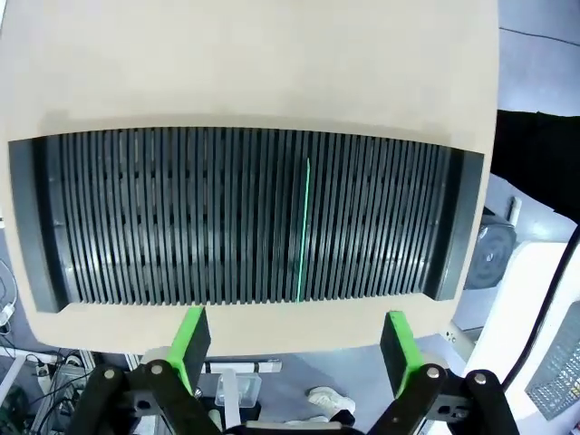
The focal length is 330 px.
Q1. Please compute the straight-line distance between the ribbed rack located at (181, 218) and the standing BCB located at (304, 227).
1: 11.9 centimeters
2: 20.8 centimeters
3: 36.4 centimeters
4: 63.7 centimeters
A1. 1

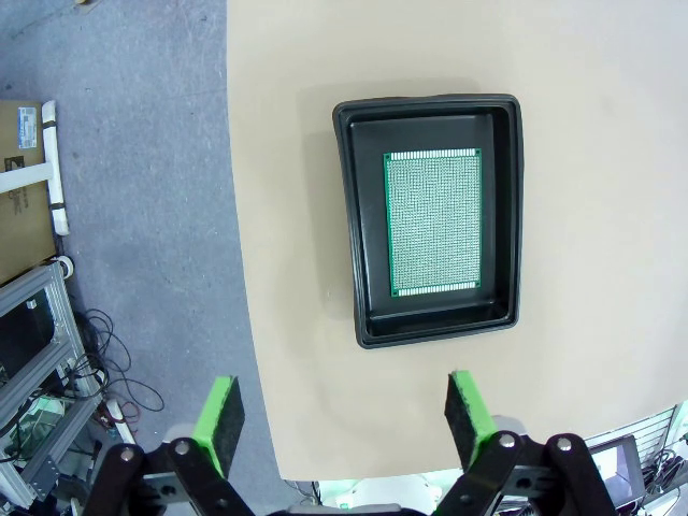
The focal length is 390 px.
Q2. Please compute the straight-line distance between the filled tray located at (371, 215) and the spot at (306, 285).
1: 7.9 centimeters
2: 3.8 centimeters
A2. 1

